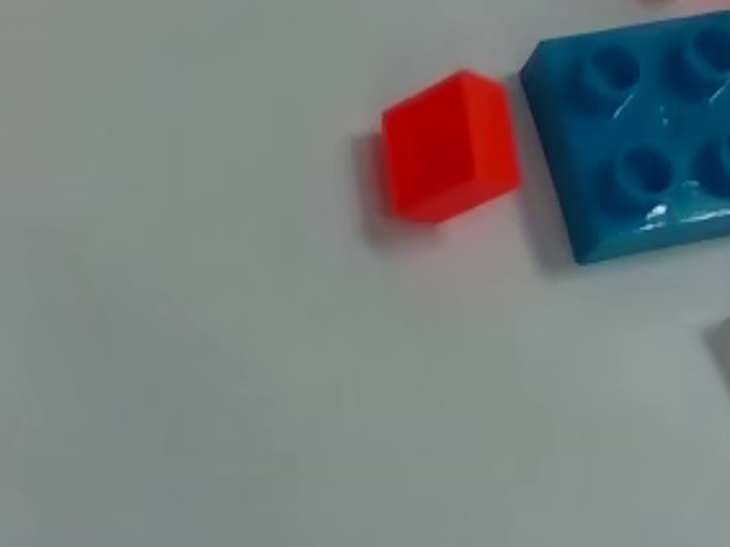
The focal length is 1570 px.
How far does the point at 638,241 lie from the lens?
0.225 m

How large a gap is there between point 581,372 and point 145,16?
80mm

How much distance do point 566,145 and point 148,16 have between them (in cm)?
6.2

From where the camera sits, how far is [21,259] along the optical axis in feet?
0.692

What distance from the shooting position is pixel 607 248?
0.225 m

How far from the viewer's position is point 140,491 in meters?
0.204

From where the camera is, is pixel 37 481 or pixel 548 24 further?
pixel 548 24

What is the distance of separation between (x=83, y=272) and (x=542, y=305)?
6.5 centimetres

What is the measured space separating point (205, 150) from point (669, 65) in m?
0.068

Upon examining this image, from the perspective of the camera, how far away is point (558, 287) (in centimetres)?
22.6

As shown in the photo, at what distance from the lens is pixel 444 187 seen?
0.706 feet

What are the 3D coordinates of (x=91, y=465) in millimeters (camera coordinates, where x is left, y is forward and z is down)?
(36, 203, 25)

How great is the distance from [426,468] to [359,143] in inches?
1.90

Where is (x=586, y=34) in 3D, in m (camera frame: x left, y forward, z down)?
(-0.032, 0.231, -0.034)

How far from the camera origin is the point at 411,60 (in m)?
0.234

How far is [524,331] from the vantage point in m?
0.223

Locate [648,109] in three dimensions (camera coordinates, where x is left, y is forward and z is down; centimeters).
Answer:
(-4.0, 22.8, -2.3)

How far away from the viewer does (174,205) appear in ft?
0.716

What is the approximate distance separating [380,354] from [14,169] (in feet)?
0.185

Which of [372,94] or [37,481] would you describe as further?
[372,94]
